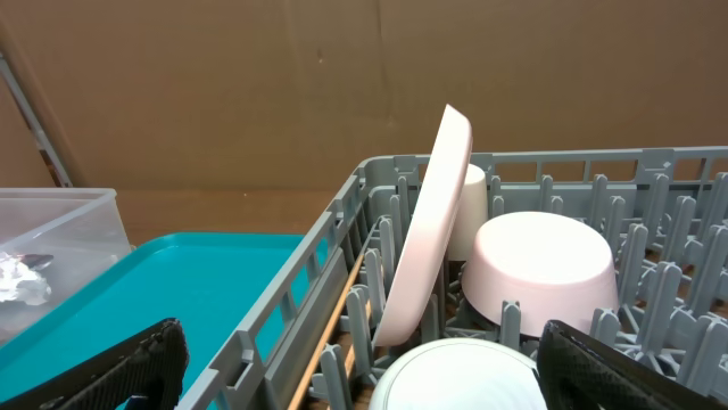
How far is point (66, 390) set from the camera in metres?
0.060

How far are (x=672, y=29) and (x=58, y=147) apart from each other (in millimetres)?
1186

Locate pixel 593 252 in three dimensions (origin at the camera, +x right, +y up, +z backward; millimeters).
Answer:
(168, -35, -264)

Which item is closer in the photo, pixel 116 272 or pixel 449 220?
pixel 449 220

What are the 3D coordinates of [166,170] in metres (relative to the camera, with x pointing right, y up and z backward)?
(-0.415, 0.071, -0.786)

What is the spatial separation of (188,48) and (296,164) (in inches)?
10.71

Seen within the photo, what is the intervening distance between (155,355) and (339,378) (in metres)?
0.166

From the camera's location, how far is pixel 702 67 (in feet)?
1.484

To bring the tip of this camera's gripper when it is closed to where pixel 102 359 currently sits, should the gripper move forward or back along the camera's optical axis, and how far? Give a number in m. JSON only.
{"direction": "back", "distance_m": 0.025}

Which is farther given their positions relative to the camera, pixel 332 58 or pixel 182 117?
pixel 182 117

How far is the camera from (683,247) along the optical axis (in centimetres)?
35.5

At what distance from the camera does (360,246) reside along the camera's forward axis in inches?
17.53

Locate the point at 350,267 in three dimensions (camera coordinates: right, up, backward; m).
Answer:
(-0.011, -0.071, -0.416)

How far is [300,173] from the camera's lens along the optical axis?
2.246 feet

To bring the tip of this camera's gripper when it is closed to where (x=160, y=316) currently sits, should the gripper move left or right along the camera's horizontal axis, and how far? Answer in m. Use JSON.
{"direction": "left", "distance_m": 0.219}

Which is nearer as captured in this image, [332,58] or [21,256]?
[21,256]

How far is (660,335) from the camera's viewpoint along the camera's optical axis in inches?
10.45

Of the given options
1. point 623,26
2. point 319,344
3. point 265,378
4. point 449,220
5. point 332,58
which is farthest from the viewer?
point 332,58

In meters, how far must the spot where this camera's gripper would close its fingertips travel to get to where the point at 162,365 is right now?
0.047

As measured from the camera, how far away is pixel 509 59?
0.505m

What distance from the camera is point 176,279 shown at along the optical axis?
1.529 ft

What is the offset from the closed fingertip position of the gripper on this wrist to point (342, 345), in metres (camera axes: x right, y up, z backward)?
(-0.015, -0.091, -0.230)

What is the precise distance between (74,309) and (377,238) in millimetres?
364

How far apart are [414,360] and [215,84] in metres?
0.618

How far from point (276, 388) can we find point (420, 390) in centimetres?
11.7

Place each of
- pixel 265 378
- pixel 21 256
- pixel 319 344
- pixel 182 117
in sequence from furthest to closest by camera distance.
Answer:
1. pixel 182 117
2. pixel 21 256
3. pixel 319 344
4. pixel 265 378

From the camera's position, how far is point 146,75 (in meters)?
0.691
